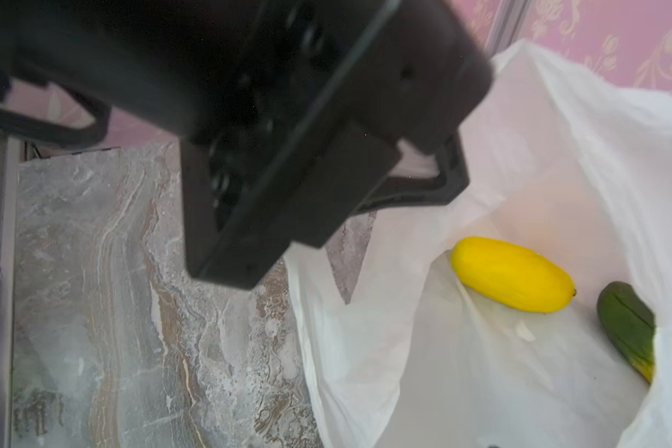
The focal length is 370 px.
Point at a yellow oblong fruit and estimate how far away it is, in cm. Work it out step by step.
Pixel: (504, 271)
Endpoints: (501, 302), (523, 248)
Span in pixels = √((523 - 501)² + (302 - 248)²) = 58 px
Real span ≈ 5.1 cm
Depth = focal length × real span / span in pixels = 370 × 5.1 / 58 = 32.5 cm
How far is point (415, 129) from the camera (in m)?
0.066
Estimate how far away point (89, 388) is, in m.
0.260
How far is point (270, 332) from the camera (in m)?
0.311
